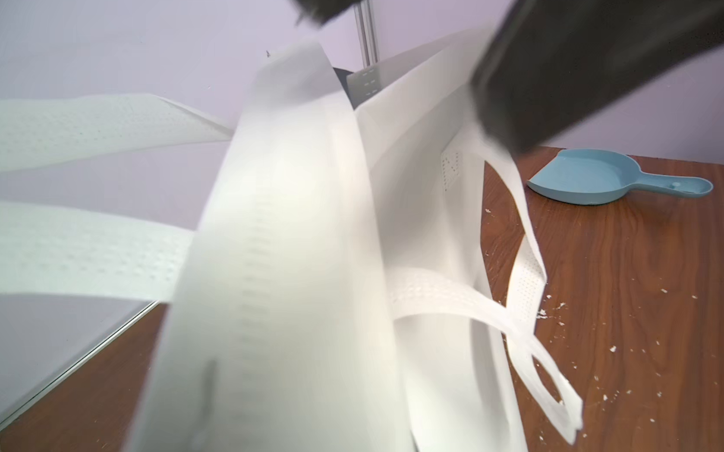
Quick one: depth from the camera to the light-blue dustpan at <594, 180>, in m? ~0.44 meters
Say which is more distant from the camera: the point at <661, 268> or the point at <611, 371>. the point at <661, 268>
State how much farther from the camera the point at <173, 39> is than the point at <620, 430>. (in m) ~0.22 meters
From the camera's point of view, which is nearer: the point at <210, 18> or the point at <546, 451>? the point at <546, 451>
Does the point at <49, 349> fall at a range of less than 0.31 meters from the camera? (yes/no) no
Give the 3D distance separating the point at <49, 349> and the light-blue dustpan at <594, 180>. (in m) ~0.81 meters
